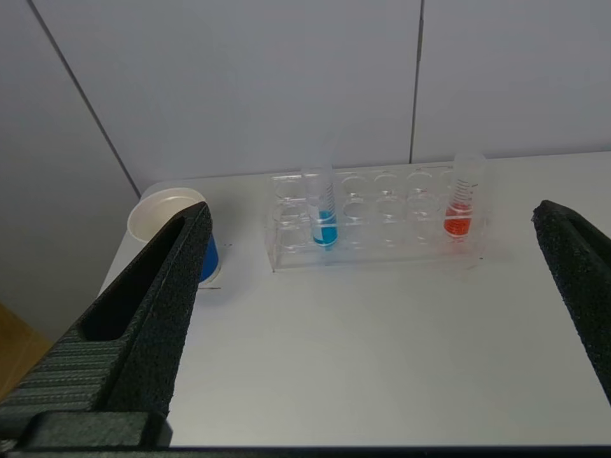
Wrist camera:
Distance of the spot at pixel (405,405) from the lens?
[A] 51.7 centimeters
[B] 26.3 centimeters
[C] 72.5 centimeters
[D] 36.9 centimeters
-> D
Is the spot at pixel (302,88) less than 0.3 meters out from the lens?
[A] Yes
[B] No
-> B
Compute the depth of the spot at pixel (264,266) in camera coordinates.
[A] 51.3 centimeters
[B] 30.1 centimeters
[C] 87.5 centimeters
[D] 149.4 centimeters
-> A
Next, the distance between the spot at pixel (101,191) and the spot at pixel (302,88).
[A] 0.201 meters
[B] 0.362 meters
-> B
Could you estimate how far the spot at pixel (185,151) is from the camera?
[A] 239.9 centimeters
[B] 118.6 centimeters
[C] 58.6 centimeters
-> C
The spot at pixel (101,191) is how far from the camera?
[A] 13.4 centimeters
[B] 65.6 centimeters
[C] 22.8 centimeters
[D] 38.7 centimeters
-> B
